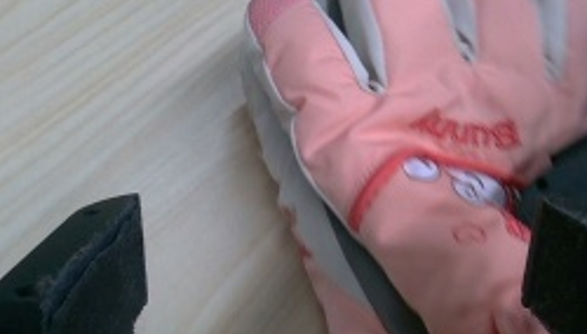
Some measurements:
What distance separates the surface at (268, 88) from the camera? Roughly 0.150 meters.
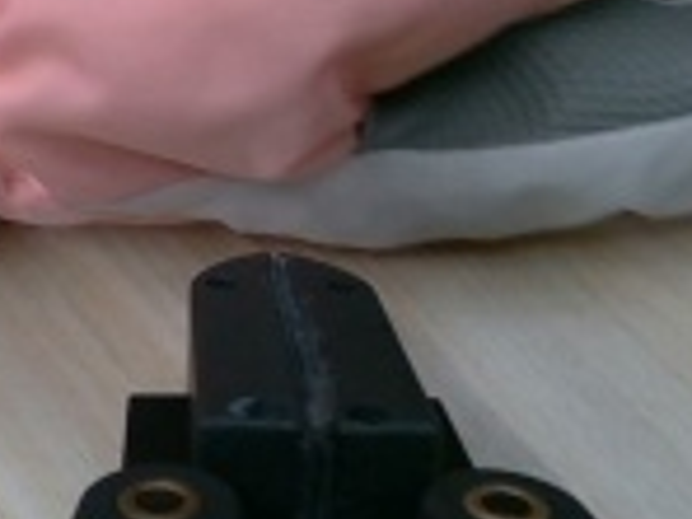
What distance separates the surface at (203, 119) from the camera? Roughly 0.115 meters.
